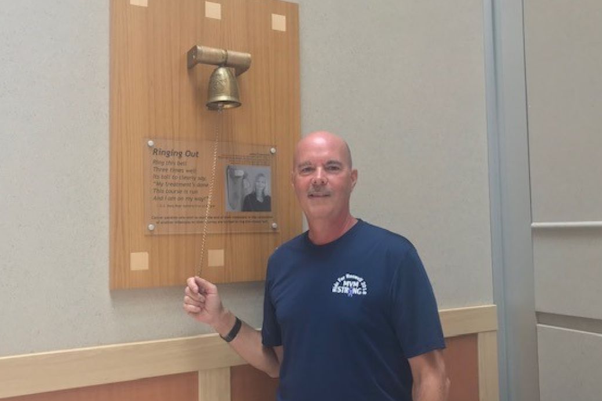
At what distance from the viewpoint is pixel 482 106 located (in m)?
2.08

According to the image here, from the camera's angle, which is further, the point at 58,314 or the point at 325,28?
the point at 325,28

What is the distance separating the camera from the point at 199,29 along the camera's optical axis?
1.55m

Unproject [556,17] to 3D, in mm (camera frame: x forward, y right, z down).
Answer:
(1837, 809, -580)

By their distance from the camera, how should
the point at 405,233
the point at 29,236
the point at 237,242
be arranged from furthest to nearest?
the point at 405,233 → the point at 237,242 → the point at 29,236

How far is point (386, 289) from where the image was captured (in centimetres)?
135

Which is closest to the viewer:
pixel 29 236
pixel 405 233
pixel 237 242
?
pixel 29 236

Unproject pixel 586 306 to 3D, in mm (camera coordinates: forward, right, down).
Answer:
(1760, 867, 323)

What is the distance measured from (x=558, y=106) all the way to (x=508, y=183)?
1.04 feet

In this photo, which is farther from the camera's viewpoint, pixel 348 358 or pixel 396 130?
pixel 396 130

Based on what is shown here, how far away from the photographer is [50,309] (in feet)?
4.41

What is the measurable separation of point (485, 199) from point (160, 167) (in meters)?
1.18

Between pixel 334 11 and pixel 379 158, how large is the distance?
0.48 m

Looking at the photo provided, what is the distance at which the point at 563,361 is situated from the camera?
1834mm

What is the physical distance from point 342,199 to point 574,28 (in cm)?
97

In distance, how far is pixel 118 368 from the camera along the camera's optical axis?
1.39 meters

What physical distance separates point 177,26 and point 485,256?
1293mm

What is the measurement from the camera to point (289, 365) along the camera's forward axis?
1.41 metres

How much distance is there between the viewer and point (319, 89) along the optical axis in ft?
5.74

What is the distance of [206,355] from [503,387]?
1.14 m

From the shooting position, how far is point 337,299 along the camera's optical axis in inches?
53.6

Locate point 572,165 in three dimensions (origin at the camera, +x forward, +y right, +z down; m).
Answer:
(1.80, 0.84, -0.11)

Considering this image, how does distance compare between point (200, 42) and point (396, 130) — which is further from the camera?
point (396, 130)
